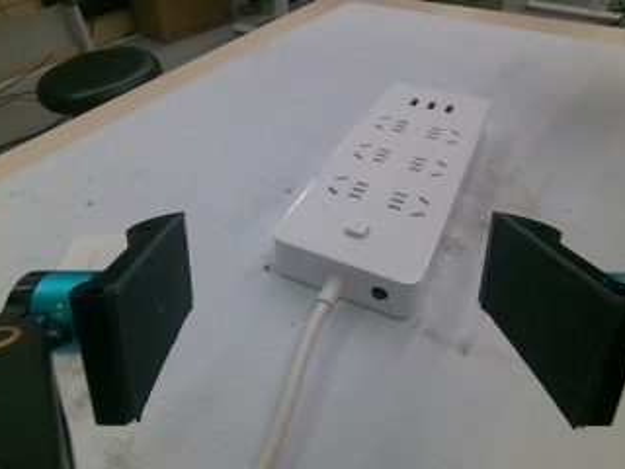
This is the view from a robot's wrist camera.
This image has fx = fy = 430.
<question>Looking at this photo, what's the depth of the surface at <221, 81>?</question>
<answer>455mm</answer>
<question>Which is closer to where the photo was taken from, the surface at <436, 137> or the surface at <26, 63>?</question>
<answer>The surface at <436, 137></answer>
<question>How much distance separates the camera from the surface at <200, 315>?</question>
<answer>236mm</answer>
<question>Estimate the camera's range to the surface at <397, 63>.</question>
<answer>473mm</answer>
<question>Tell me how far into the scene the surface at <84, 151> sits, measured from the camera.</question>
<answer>363mm</answer>
